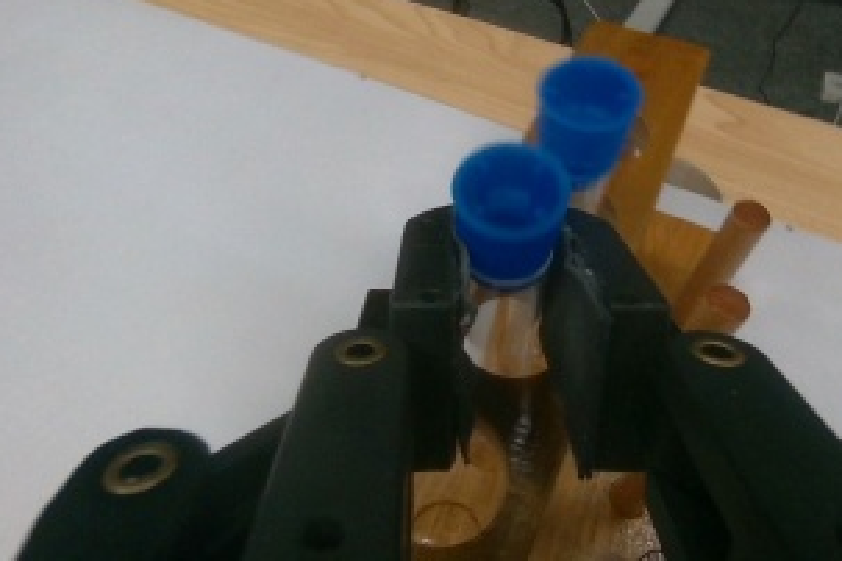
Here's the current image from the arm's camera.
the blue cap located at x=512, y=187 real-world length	2.0 cm
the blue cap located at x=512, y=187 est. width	1.4 cm
